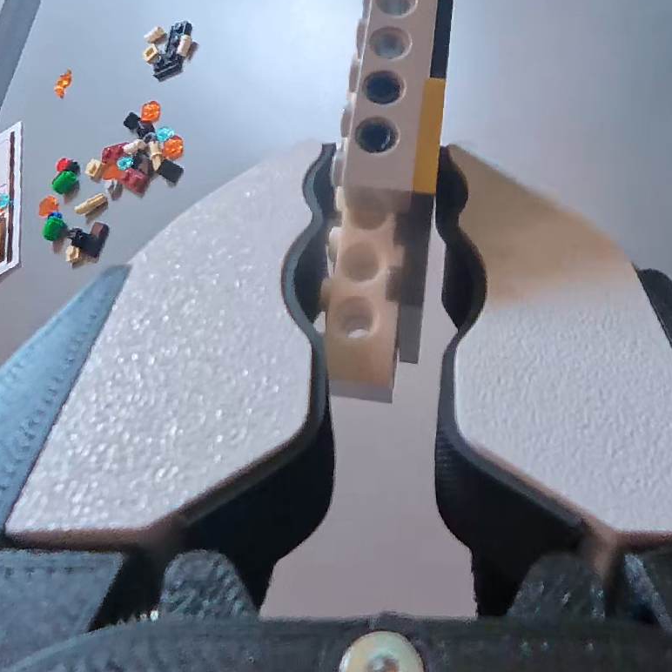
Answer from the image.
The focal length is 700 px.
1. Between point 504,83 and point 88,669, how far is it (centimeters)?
22.0
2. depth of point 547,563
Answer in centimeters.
6.4
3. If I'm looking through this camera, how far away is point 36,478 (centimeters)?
7.4
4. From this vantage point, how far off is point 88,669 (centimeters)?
5.7
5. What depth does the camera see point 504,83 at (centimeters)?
23.0
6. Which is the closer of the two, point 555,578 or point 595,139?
point 555,578
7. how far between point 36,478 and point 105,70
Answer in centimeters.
35.3
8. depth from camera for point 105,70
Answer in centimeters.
37.3
